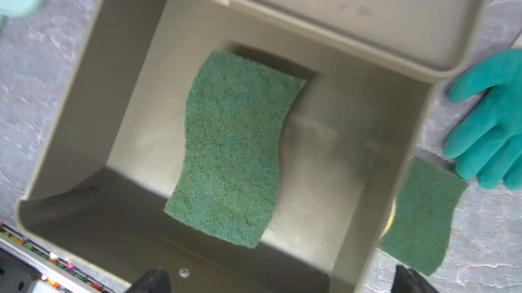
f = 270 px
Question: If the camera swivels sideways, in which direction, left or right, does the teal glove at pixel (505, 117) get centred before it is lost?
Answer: right

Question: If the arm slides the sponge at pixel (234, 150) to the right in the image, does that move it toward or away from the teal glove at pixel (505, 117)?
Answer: toward

